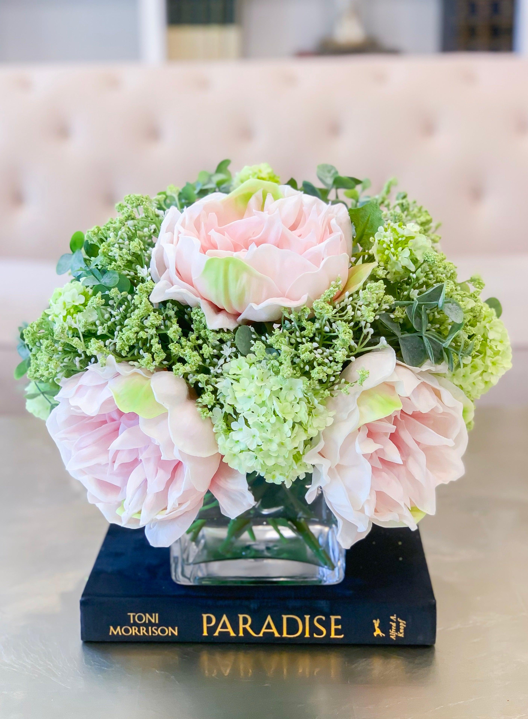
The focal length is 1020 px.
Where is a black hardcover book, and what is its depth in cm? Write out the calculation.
Pixel: (262, 611)
Edge pixels: (80, 599), (431, 599)
Apparent size = 431 − 80 = 351 px
Actual size ≈ 24.5 cm
Depth = focal length × actual size / apparent size = 1020 × 24.5 / 351 = 71.2 cm
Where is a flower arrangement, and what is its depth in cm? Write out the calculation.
Pixel: (264, 354)
Edge pixels: (19, 365), (509, 343)
Apparent size = √((509 − 19)² + (365 − 343)²) = 490 px
Actual size ≈ 31.1 cm
Depth = focal length × actual size / apparent size = 1020 × 31.1 / 490 = 64.7 cm
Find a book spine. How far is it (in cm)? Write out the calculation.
Pixel: (256, 622)
Edge pixels: (80, 620), (434, 625)
Apparent size = √((434 − 80)² + (625 − 620)²) = 354 px
Actual size ≈ 24.7 cm
Depth = focal length × actual size / apparent size = 1020 × 24.7 / 354 = 71.2 cm
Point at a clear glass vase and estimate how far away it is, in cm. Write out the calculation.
Pixel: (262, 541)
Edge pixels: (170, 553), (336, 531)
Apparent size = √((336 − 170)² + (553 − 531)²) = 167 px
Actual size ≈ 12.2 cm
Depth = focal length × actual size / apparent size = 1020 × 12.2 / 167 = 74.5 cm
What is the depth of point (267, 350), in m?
0.639
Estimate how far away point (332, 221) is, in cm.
65.1
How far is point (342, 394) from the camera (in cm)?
63.4
